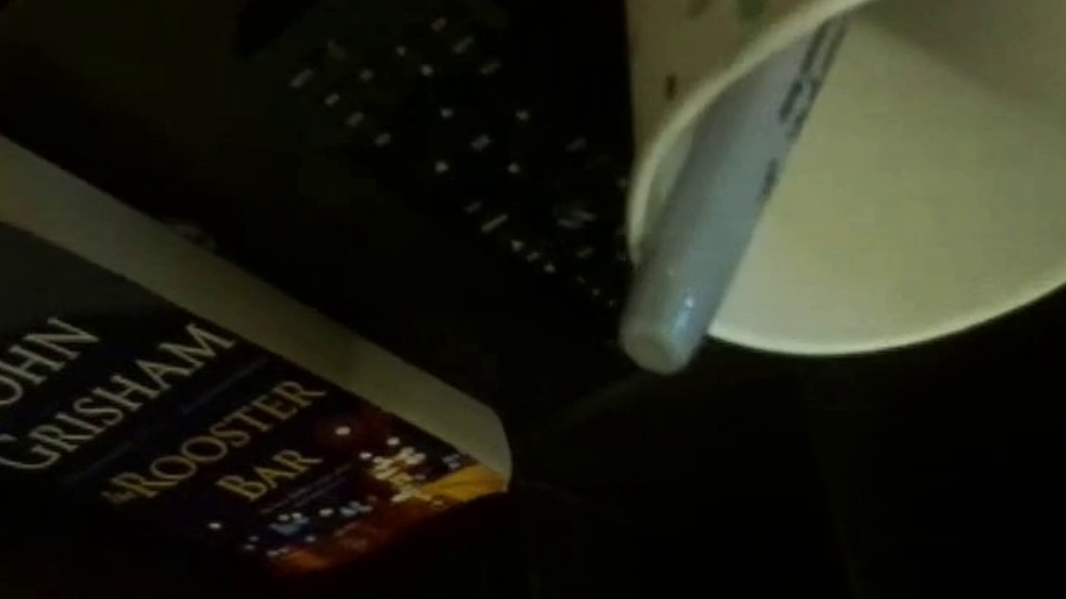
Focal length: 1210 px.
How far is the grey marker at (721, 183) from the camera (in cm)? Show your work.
Actual span ~ 1.5 cm
Edges: (680, 165), (767, 204)
Apparent span = sqrt((767 - 680)**2 + (204 - 165)**2) = 95 px
Distance = focal length * actual span / apparent span = 1210 * 1.5 / 95 = 19.1 cm
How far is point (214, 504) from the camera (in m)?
0.398
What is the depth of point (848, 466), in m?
0.393
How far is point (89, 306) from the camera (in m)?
0.307
